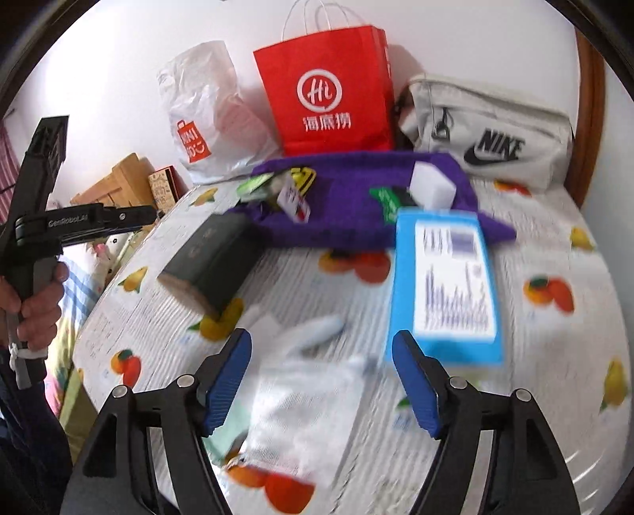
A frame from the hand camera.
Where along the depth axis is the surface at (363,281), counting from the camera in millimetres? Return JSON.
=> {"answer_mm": 263}
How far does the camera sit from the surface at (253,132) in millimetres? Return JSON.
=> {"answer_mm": 438}
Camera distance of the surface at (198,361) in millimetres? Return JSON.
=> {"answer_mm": 231}
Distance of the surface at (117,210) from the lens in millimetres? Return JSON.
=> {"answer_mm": 147}
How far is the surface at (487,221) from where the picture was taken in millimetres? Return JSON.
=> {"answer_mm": 229}
